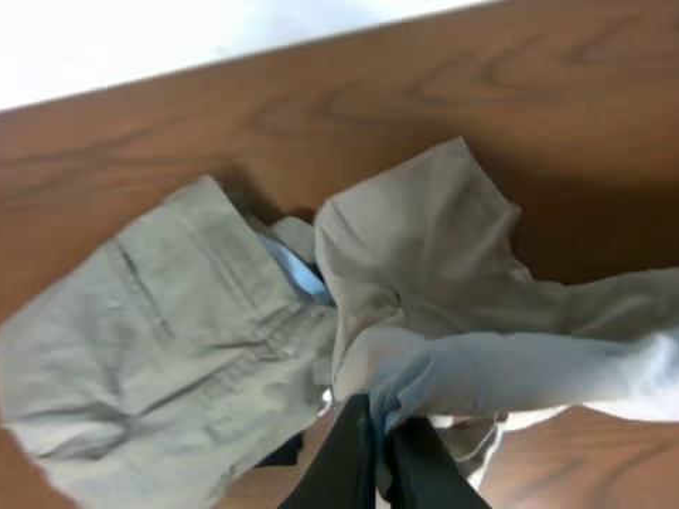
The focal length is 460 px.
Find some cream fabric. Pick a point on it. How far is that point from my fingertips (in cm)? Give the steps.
Where the fingertips would meet: pixel (378, 417), depth: about 9.5 cm
Cream fabric: pixel (160, 359), depth: about 37.0 cm
Forward = object depth - fingertip depth = 37.0 - 9.5 = 27.5 cm
Right of the fingertips: about -17.9 cm
Down from the fingertips: about 5.1 cm
Distance = sqrt(forward^2 + right^2 + down^2) = sqrt(27.5^2 + (-17.9)^2 + 5.1^2) = 33.2 cm
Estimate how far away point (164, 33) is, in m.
0.532
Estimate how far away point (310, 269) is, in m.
0.439
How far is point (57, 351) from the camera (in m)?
0.366
